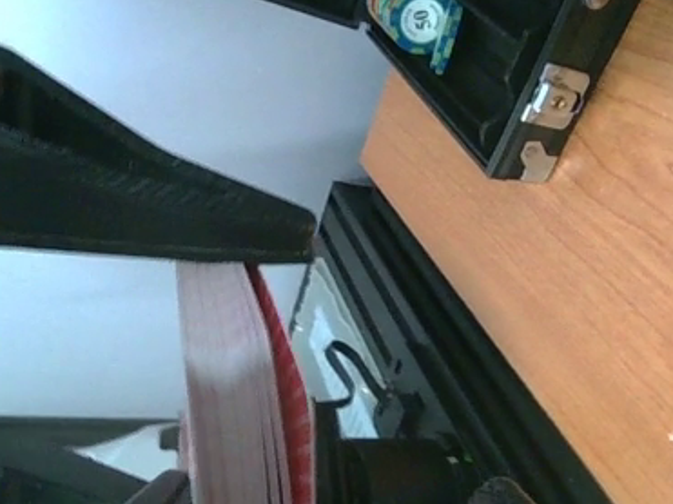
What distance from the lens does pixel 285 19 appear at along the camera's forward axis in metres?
0.526

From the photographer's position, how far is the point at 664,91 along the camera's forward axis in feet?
0.919

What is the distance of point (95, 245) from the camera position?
0.102 metres

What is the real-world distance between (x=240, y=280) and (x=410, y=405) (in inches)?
13.21

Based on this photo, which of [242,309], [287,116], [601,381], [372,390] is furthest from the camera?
[287,116]

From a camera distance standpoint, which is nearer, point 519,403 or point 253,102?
point 519,403

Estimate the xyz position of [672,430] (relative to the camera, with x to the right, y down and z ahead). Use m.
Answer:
(0.123, 0.066, 0.258)

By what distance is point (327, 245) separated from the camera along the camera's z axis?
2.009 feet

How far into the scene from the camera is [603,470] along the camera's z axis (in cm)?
28.6

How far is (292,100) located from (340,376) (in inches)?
8.57

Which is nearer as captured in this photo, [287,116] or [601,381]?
[601,381]

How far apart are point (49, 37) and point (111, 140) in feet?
1.375

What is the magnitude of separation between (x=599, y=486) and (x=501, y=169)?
0.473ft

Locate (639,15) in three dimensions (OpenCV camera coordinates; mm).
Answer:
(127, -99, 297)

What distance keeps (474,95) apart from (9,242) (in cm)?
31.0

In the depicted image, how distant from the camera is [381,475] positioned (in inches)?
13.65

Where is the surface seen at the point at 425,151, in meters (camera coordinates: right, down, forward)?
(0.057, -0.064, 0.456)

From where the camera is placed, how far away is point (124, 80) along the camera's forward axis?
0.523 meters

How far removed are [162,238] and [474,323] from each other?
31.5 cm

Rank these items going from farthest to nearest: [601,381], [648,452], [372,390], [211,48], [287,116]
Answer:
[287,116], [211,48], [372,390], [601,381], [648,452]

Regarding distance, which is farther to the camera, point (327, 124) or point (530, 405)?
point (327, 124)

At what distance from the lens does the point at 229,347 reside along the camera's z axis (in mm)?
84

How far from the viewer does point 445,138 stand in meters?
0.436
